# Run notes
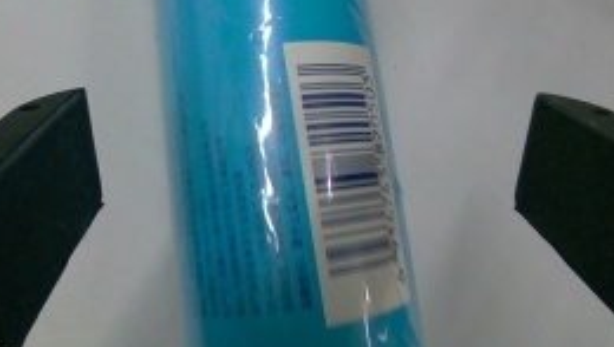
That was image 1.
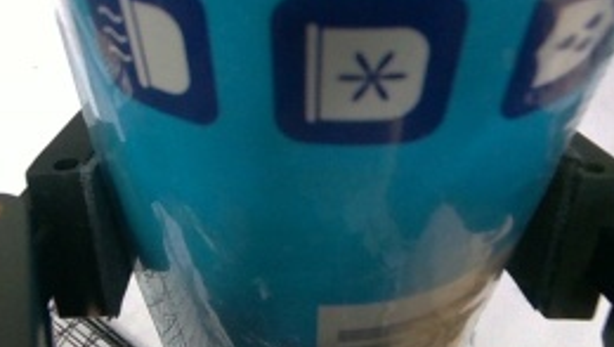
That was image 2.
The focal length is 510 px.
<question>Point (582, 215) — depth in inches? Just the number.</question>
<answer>3.2</answer>
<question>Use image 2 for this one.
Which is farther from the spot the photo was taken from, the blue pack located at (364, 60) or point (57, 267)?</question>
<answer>point (57, 267)</answer>
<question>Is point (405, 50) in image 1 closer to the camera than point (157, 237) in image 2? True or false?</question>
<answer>False</answer>
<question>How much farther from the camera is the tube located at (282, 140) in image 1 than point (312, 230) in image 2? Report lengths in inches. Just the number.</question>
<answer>1.8</answer>
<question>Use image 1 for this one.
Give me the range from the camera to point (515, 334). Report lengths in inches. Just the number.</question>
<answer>6.6</answer>
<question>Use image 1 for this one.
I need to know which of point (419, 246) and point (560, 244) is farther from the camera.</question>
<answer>point (419, 246)</answer>
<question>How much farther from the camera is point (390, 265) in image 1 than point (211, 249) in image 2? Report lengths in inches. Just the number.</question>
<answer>1.8</answer>
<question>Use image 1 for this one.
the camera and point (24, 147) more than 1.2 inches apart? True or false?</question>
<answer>True</answer>
